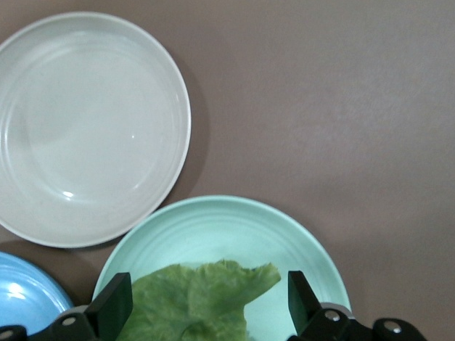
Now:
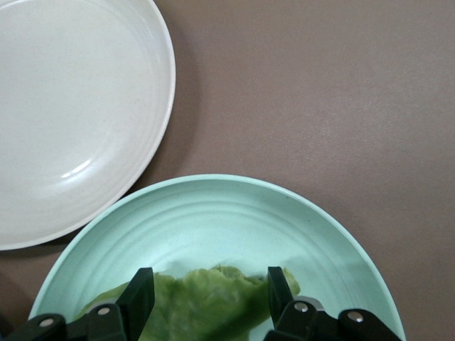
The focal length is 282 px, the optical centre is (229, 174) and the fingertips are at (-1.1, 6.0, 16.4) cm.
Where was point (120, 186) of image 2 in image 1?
[152, 201]
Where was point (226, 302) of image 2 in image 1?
[227, 286]
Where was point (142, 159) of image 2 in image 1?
[168, 181]
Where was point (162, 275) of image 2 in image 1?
[183, 266]
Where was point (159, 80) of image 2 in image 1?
[178, 118]
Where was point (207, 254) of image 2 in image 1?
[215, 251]
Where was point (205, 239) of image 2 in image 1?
[213, 240]
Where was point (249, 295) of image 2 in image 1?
[243, 281]
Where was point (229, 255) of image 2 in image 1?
[231, 251]
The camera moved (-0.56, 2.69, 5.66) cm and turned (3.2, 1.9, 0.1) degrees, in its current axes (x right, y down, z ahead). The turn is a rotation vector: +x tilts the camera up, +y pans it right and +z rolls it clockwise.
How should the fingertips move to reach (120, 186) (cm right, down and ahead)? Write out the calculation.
In image 1: (152, 201)
Lens distortion: small
Without the rotation = (152, 201) rotated by (-3.2, -1.9, -0.1) degrees = (141, 217)
Parallax in y = 217 - 186 = 31 px
Pixels from centre = 217 - 174 = 43 px
Depth = (focal length × move down - pixels from centre × move ahead) / parallax = (282 × 2.69 - 43 × 5.66) / 31 = (758.58 - 243.38) / 31 = 515.2 / 31 = 16.6 cm
Right of the camera = (x - centre x) × depth / focal length = (120 - 229) × 16.6 / 282 = -6.4 cm
Down from the camera = (y - centre y) × depth / focal length = (186 - 174) × 16.6 / 282 = 0.7 cm
From the fingertips = (right, down, depth) - fingertips = (-6.4, 0.7, 16.6) - (-1.1, 6.0, 16.4) = (-5.3, -5.3, 0.2) cm
Would the fingertips close on that exact spot? no
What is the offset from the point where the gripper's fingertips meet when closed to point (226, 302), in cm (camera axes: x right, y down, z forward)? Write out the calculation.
In image 1: (227, 286)
Lens distortion: small
Without the rotation = (227, 286) rotated by (-3.2, -1.9, -0.1) degrees = (218, 305)
Parallax in x = 218 - 226 = -8 px, too small to triangulate
Depth ≈ 14.5 cm
Right of the camera = (x - centre x) × depth / focal length = (226 - 229) × 14.5 / 282 = -0.2 cm
Down from the camera = (y - centre y) × depth / focal length = (302 - 174) × 14.5 / 282 = 6.6 cm
From the fingertips = (right, down, depth) - fingertips = (-0.2, 6.6, 14.5) - (-1.1, 6.0, 16.4) = (0.9, 0.6, -1.9) cm
Would the fingertips close on that exact spot? yes
